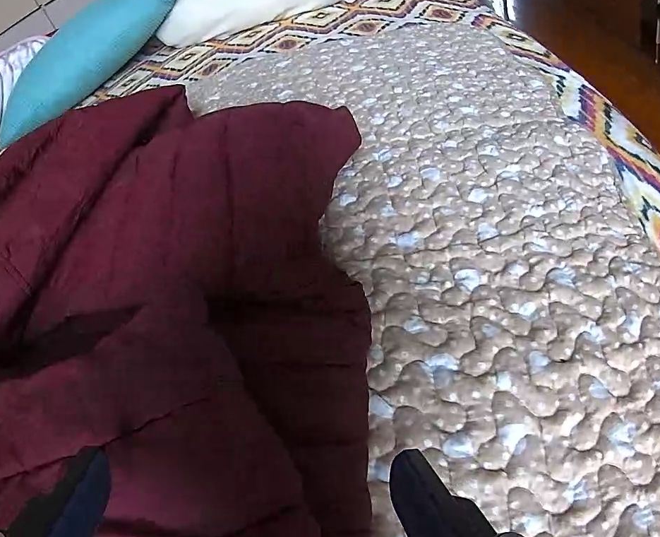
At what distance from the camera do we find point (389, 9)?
2.004 feet

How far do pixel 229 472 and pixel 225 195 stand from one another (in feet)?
0.495

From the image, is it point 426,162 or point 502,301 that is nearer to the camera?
point 502,301

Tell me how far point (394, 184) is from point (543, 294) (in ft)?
0.411

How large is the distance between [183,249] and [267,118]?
0.108 meters

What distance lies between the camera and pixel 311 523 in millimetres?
131

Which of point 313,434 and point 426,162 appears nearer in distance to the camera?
point 313,434

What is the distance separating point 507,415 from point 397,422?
0.161ft

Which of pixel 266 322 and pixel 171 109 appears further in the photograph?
pixel 171 109

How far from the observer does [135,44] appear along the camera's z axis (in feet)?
2.262

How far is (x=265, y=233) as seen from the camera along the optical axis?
0.220 meters

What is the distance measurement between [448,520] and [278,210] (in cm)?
18.1

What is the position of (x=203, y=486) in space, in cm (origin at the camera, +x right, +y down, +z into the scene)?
(-4.1, 7.2, 12.8)

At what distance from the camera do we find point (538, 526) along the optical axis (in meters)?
0.138

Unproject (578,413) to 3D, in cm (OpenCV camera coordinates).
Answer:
(11.3, 5.7, 16.3)

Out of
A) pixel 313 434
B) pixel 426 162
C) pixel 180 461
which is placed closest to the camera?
pixel 180 461

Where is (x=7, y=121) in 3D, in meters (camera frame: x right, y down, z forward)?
(-0.580, -0.310, 0.628)

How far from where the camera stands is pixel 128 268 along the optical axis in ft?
0.727

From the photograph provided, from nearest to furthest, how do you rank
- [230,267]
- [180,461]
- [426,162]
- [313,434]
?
[180,461] < [313,434] < [230,267] < [426,162]

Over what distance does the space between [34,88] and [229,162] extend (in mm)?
672

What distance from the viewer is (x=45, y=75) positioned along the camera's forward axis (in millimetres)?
631

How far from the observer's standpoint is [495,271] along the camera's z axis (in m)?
0.225

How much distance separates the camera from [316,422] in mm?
168
